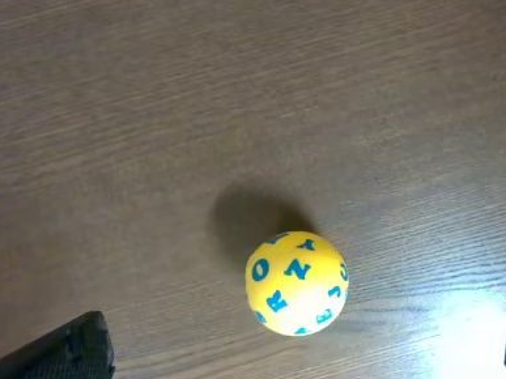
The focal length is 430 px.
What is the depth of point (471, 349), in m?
0.327
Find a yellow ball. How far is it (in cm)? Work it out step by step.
Position in the image: (296, 271)
Endpoints: (296, 231), (296, 335)
Apparent size = 335 - 231 = 104 px
True size ≈ 6.1 cm
Depth = focal length × true size / apparent size = 430 × 6.1 / 104 = 25.2 cm
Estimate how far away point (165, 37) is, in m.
0.283
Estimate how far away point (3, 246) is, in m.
0.292
